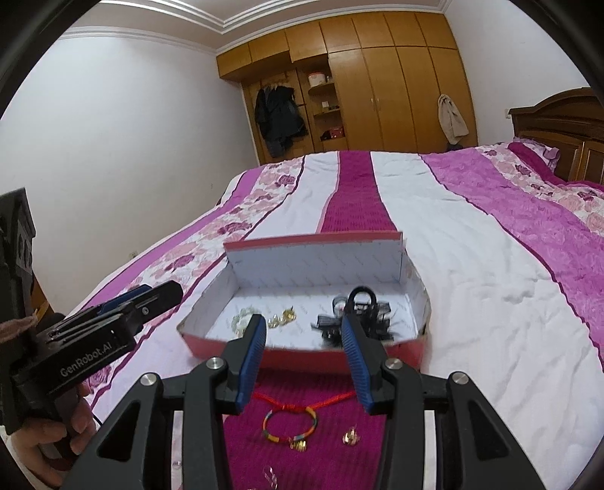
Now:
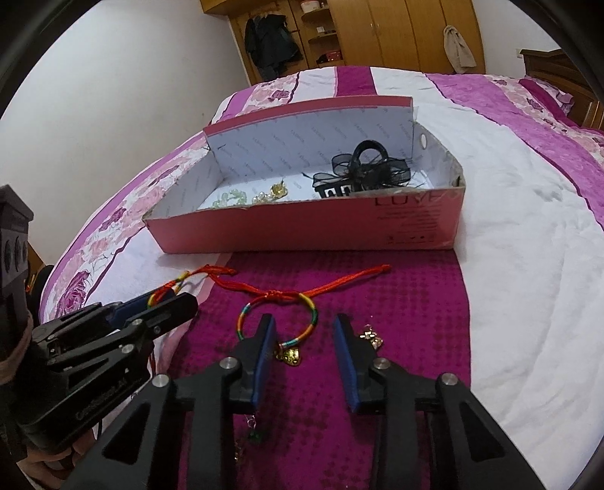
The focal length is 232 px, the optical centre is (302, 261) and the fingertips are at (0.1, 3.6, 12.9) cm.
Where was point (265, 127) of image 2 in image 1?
[278, 252]
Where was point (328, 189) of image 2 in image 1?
[328, 329]
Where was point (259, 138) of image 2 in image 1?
[272, 260]
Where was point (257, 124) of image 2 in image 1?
[271, 248]
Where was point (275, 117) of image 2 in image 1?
[287, 244]
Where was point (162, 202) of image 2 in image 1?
[191, 315]
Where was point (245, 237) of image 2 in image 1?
[265, 361]
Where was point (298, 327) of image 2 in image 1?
[305, 428]
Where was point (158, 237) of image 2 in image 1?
[191, 347]
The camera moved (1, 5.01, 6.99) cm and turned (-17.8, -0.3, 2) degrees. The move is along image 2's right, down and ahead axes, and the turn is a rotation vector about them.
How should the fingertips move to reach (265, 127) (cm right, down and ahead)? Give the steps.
Same point in image 1: (278, 252)
Lens distortion: too large to triangulate
Depth by eye ≈ 25.2 cm
Right of the camera ≈ -4.5 cm
Down from the camera ≈ -16.7 cm
Offset = (right, down, depth) − fingertips = (-4.5, -16.7, 25.2) − (0.1, 3.6, 12.9) = (-4.6, -20.3, 12.3) cm
Would the fingertips close on that exact spot? no
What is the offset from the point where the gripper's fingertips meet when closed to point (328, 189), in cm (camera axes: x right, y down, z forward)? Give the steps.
Same point in image 1: (328, 329)
Lens distortion: too large to triangulate
Depth by eye ≈ 17.2 cm
Right of the camera ≈ 2.1 cm
Down from the camera ≈ -5.6 cm
Offset = (right, down, depth) − fingertips = (2.1, -5.6, 17.2) − (0.1, 3.6, 12.9) = (2.0, -9.2, 4.3) cm
Would the fingertips close on that exact spot? no
